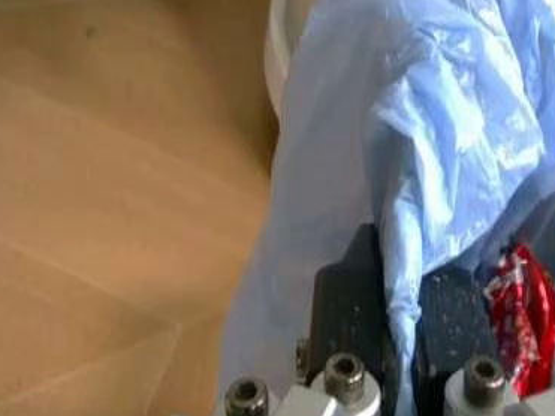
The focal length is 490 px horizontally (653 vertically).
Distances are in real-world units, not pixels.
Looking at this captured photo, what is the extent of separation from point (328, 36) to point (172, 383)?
1.157 ft

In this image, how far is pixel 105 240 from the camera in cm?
50.3

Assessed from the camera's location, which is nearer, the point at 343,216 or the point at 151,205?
the point at 343,216

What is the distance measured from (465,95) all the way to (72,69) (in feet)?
1.922

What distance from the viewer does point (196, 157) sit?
57.6 centimetres

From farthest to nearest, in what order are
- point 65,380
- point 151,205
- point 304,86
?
point 151,205 → point 65,380 → point 304,86

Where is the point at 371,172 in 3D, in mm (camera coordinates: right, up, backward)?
(23, 6, -113)

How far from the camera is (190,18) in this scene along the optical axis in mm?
701

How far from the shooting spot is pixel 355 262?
11.2 cm

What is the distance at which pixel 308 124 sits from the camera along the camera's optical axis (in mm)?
142

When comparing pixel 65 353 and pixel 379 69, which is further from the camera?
pixel 65 353

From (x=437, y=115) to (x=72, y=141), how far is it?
52.0cm

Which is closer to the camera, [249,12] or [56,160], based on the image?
[56,160]

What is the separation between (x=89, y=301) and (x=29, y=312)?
48 millimetres

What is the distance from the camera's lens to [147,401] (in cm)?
42.7

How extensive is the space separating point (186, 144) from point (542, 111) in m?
0.483

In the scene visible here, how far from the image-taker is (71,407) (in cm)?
41.8

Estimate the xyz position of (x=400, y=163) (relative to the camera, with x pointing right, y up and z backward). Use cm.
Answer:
(2.8, 0.7, -10.7)

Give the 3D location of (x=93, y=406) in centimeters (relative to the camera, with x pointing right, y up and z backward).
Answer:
(-15.2, -12.5, -42.0)

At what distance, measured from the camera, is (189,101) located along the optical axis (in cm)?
62.1

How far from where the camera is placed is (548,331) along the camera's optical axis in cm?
19.5

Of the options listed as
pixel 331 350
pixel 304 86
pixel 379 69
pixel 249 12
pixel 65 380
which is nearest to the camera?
pixel 331 350

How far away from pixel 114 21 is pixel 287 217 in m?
0.592
